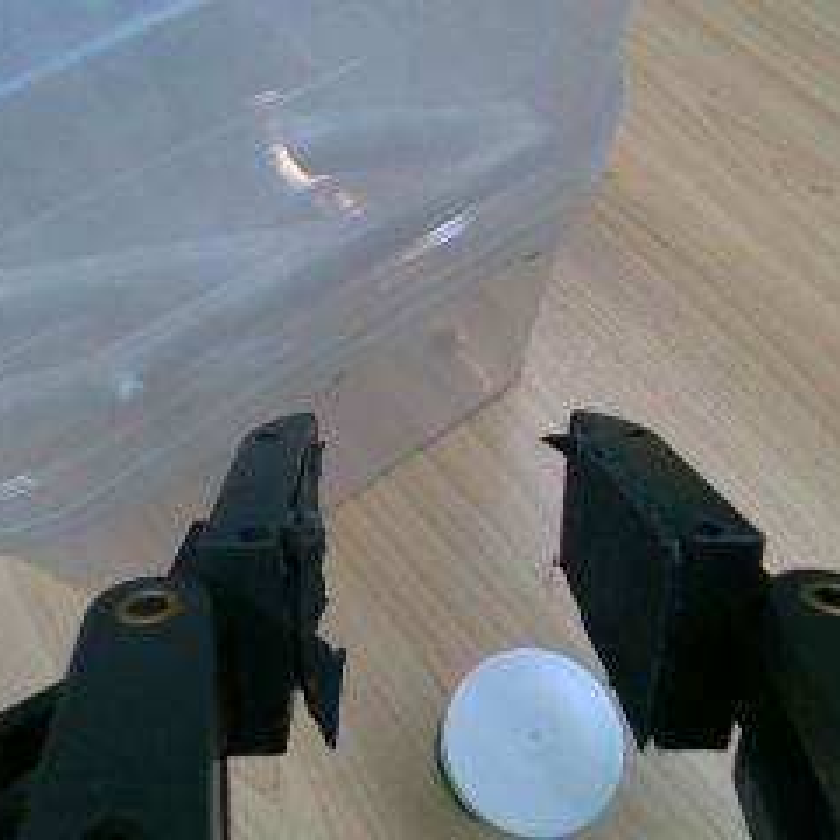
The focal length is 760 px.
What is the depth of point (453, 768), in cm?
16.5
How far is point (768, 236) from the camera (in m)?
0.296
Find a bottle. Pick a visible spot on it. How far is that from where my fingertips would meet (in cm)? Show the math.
Where the fingertips would meet: pixel (440, 464), depth: about 11.2 cm
Bottle: pixel (533, 736), depth: about 16.8 cm
Ahead = object depth - fingertip depth = 16.8 - 11.2 = 5.6 cm
Right of the fingertips: about 2.5 cm
Down from the fingertips: about 6.3 cm
Total distance = sqrt(ahead^2 + right^2 + down^2) = sqrt(5.6^2 + 2.5^2 + 6.3^2) = 8.8 cm
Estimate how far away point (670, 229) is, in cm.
29.9
